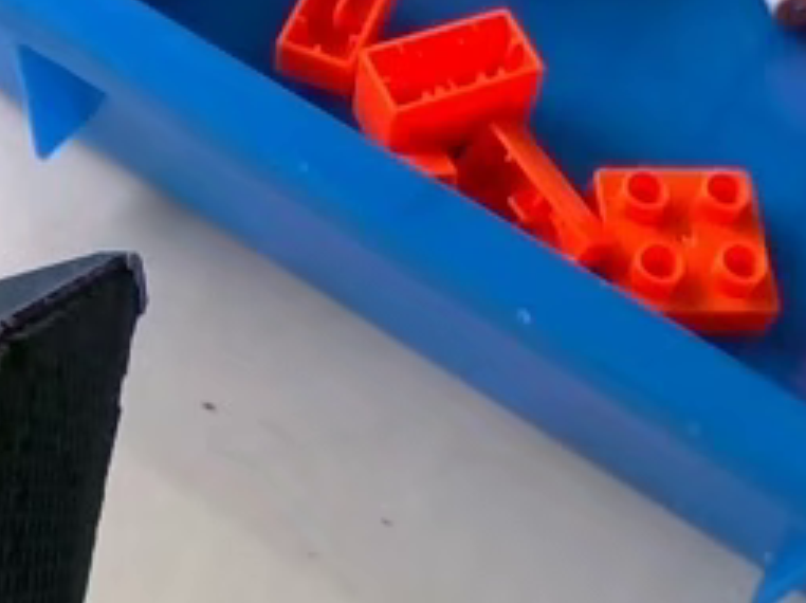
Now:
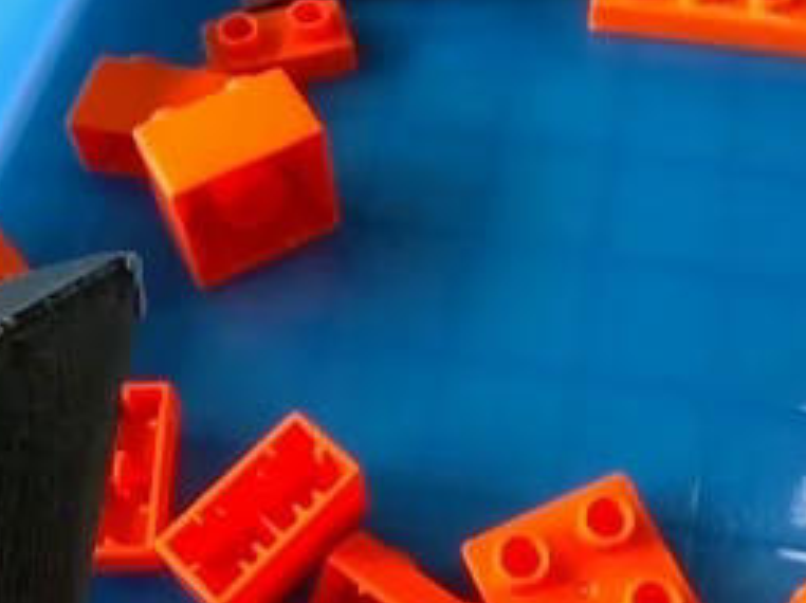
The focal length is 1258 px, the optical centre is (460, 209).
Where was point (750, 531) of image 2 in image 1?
out of view
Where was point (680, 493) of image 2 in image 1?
[780, 218]
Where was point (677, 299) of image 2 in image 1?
out of view
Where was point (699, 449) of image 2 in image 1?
out of view
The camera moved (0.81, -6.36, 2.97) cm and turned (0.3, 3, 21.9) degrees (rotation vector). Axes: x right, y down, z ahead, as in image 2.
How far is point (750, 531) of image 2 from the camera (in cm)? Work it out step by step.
Same point in image 1: out of view, so can't triangulate
Depth ~ 20.2 cm
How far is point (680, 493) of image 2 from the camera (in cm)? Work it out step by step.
Same point in image 1: (780, 218)
Lens distortion: small
Without the rotation = (780, 218) rotated by (-0.3, -3, -21.9) degrees = (694, 118)
Parallax in y = 118 - 493 = -375 px
Pixels from centre = 118 - 209 = -91 px
Depth = (focal length * move down - pixels from centre * move ahead) / parallax = (1258 * (-6.36) - (-91) * 2.97) / (-375) = (-8000.88 - (-270.27)) / (-375) = -7730.61 / (-375) = 20.6 cm
